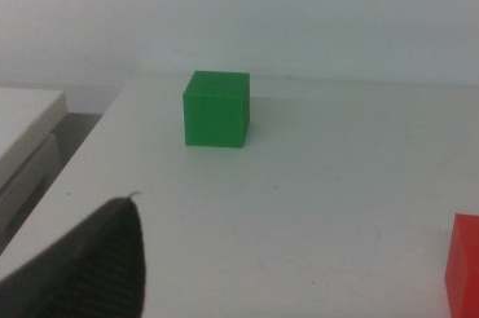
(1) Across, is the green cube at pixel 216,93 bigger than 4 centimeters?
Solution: Yes.
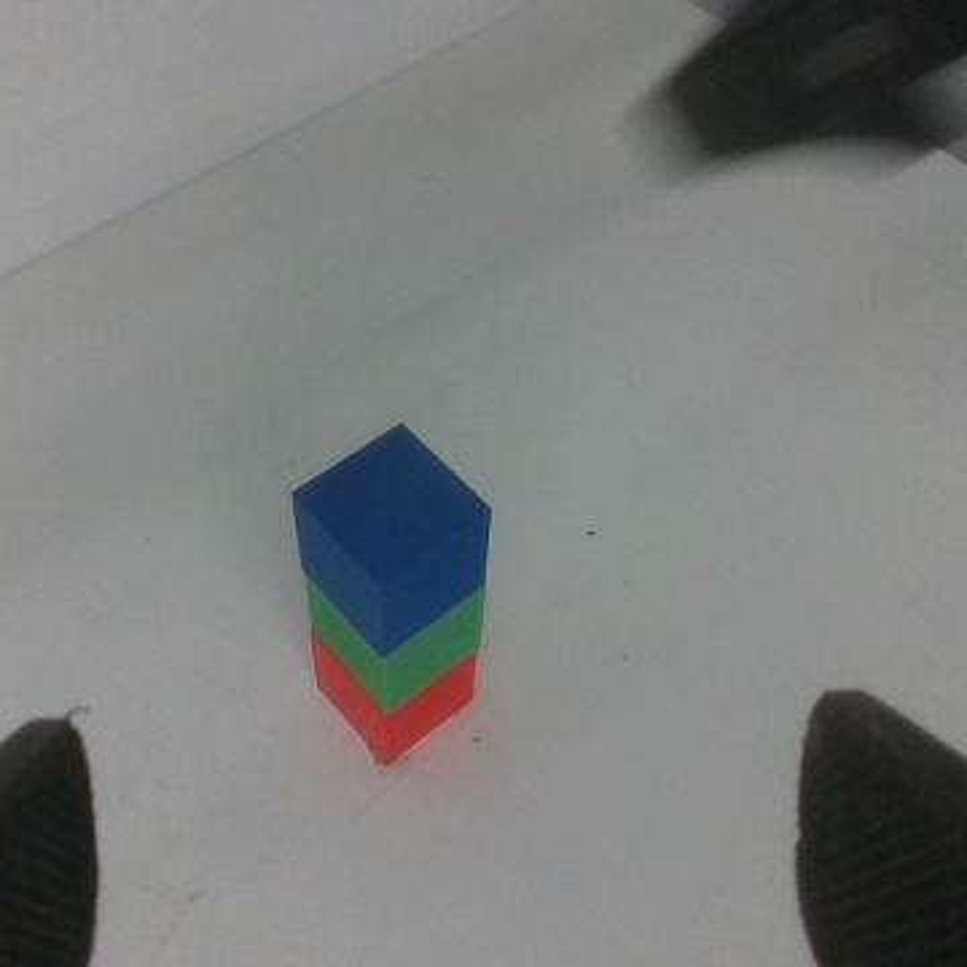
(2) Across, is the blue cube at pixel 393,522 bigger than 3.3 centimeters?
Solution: Yes.
